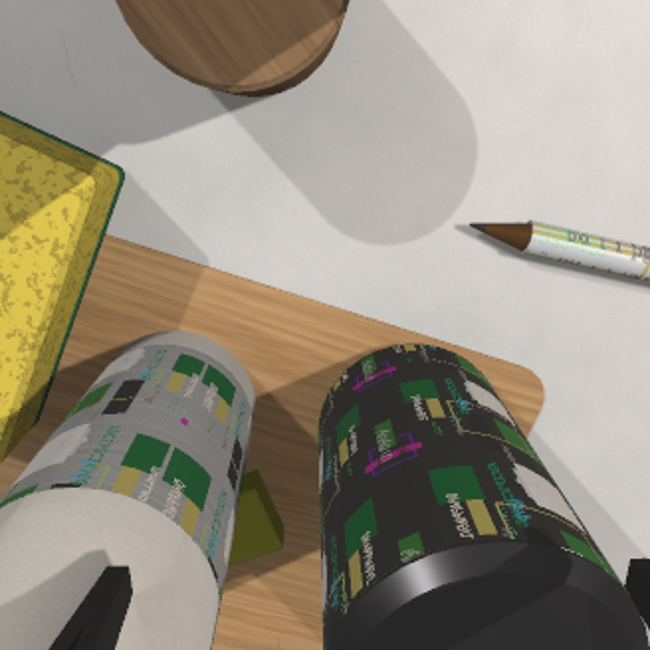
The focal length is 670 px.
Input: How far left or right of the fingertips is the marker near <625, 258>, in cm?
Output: right 8.9 centimeters
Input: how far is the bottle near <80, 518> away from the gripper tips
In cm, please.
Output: 5.7 centimeters
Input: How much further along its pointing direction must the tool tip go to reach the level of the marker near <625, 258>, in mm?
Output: 121 millimeters
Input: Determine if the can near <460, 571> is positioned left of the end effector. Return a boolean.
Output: false
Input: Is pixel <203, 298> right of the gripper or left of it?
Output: left
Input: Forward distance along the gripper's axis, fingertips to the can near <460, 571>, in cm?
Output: 0.9 centimeters
